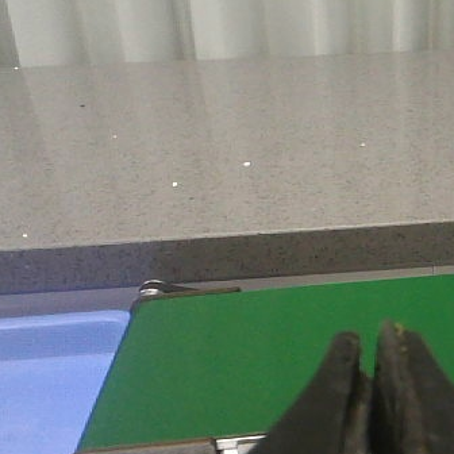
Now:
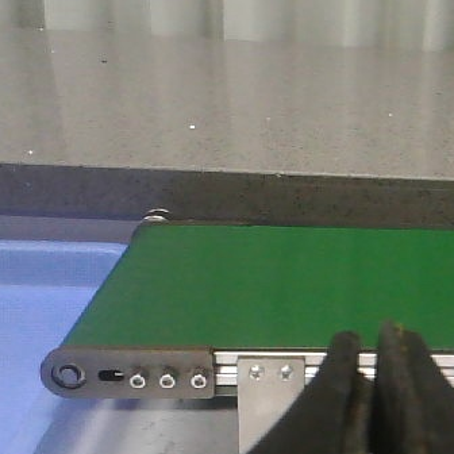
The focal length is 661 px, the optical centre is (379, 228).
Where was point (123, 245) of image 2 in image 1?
[125, 314]
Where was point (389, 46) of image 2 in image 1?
[361, 50]
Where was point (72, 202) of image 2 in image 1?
[70, 279]
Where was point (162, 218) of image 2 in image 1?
[157, 290]
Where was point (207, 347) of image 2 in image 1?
[208, 438]
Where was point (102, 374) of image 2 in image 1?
out of view
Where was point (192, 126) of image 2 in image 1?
[175, 182]
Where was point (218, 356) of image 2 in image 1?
[219, 443]
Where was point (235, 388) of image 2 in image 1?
out of view
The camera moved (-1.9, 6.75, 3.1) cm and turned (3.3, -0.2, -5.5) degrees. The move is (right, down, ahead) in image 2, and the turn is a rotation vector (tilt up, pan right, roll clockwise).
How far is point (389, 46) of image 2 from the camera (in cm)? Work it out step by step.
Same point in image 1: (361, 50)
Lens distortion: small
With the camera's turn undone = (361, 50) rotated by (-3.3, 0.2, 5.5) degrees = (379, 89)
Disparity in y = 89 - 46 = 43 px
Pixels from centre = 89 - 228 = -139 px
Depth = (focal length * move down - pixels from centre * move ahead) / disparity = (661 * 6.75 - (-139) * 3.1) / 43 = (4461.75 - (-430.9)) / 43 = 4892.65 / 43 = 113.8 cm
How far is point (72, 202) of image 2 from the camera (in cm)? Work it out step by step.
Same point in image 1: (70, 279)
Lens distortion: small
With the camera's turn undone = (70, 279) rotated by (-3.3, 0.2, 5.5) degrees = (66, 287)
Disparity in y = 287 - 202 = 85 px
Pixels from centre = 287 - 228 = 59 px
Depth = (focal length * move down - pixels from centre * move ahead) / disparity = (661 * 6.75 - 59 * 3.1) / 85 = (4461.75 - 182.9) / 85 = 4278.85 / 85 = 50.3 cm
